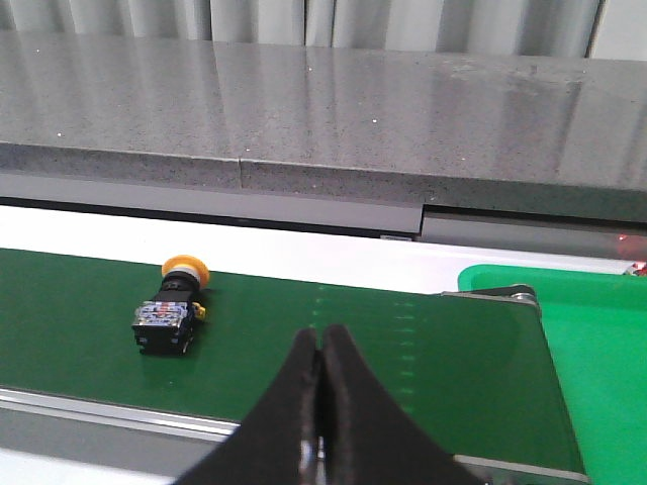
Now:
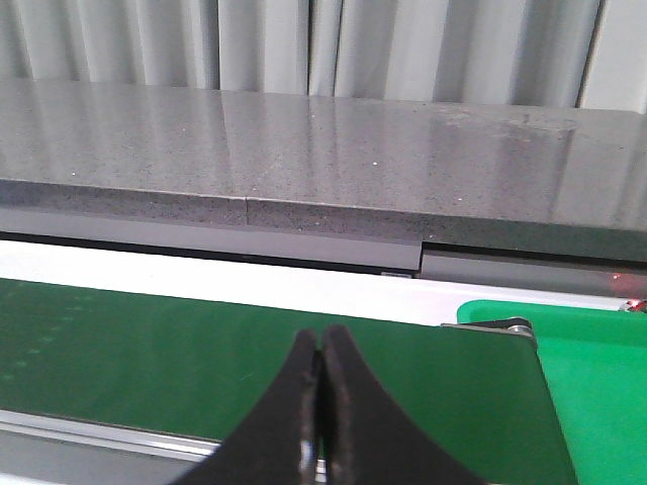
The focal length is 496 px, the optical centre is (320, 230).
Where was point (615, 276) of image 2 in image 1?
[621, 237]
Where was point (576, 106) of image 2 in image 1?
[586, 56]
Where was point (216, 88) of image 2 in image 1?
[208, 39]
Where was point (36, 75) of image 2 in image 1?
[19, 27]
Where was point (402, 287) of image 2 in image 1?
[402, 251]
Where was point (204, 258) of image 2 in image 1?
[198, 222]
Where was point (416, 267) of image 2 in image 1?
[416, 230]
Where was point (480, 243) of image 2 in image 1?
[483, 205]
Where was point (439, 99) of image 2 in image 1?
[442, 49]
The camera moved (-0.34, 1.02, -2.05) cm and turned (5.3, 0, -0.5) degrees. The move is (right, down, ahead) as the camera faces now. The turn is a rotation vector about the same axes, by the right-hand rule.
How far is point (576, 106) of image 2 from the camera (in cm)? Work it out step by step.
Match in image 1: (586, 56)
Lens distortion: small
With the camera's turn undone = (586, 56) rotated by (-5.3, 0, 0.5) degrees = (580, 108)
Disparity in x = 580 - 576 = 4 px, too small to triangulate
Estimated depth ≈ 110.5 cm
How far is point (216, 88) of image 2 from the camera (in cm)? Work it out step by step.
Match in image 1: (208, 39)
Lens distortion: small
With the camera's turn undone = (208, 39) rotated by (-5.3, 0, 0.5) degrees = (213, 89)
Disparity in x = 213 - 216 = -3 px, too small to triangulate
Estimated depth ≈ 119.0 cm
